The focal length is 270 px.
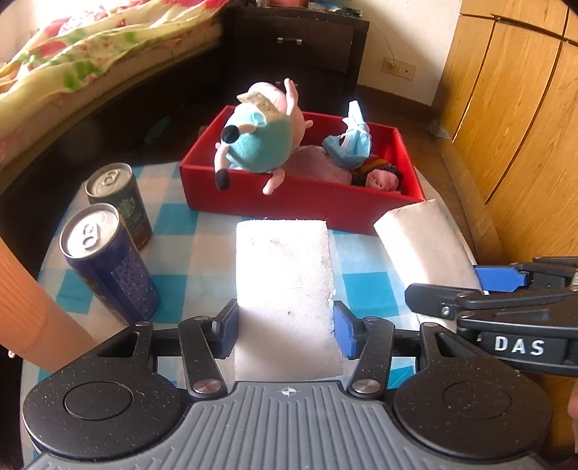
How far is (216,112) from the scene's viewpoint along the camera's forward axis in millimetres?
1051

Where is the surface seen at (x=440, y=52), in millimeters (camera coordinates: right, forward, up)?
(758, 935, 961)

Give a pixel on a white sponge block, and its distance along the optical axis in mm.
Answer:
(285, 289), 145 mm

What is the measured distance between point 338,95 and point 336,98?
0.58 inches

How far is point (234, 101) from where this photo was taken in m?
1.046

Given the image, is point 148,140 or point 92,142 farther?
point 148,140

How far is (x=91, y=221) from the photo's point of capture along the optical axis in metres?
0.162

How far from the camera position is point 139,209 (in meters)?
0.254

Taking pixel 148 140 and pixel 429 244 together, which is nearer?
pixel 429 244

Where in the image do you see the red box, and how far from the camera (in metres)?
(289, 202), 0.304 metres

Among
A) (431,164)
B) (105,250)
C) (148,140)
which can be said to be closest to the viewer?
(105,250)

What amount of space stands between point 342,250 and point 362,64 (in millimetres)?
1270

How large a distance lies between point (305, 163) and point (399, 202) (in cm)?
13.3

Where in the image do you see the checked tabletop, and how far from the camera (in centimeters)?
(202, 246), 29.9 centimeters

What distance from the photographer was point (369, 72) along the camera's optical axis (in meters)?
1.146

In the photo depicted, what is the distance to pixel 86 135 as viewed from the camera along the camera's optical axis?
42.1 cm

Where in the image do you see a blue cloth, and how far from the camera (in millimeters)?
(348, 144), 362 millimeters

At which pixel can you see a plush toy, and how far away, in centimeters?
(258, 144), 24.5 centimeters

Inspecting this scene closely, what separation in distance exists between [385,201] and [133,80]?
2.131 feet

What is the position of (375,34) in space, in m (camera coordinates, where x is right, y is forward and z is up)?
(0.427, 0.977, 1.028)

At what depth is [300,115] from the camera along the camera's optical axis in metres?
0.295

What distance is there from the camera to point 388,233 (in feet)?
0.558
